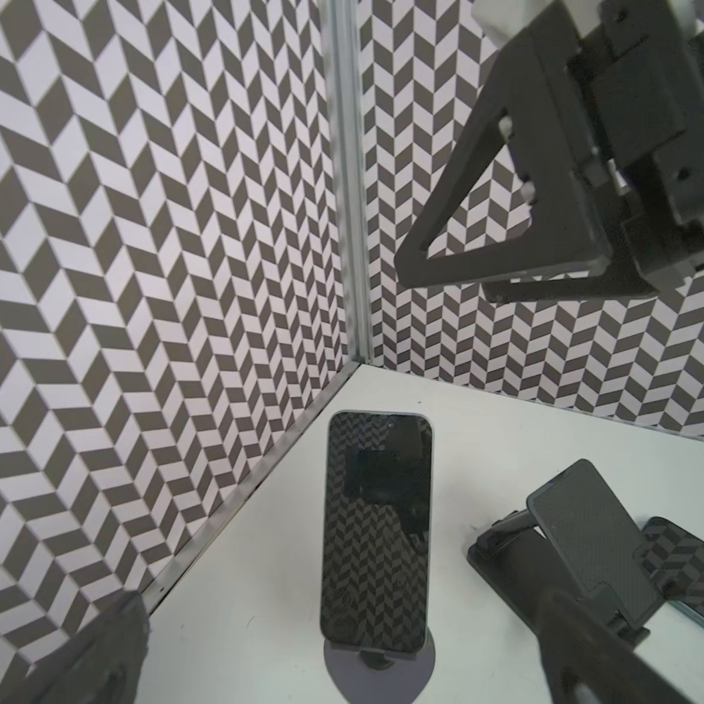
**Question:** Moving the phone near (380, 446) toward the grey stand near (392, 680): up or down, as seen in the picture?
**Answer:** Down

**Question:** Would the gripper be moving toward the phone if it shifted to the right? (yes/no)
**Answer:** Yes

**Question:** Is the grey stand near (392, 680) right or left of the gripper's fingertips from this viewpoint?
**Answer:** Right

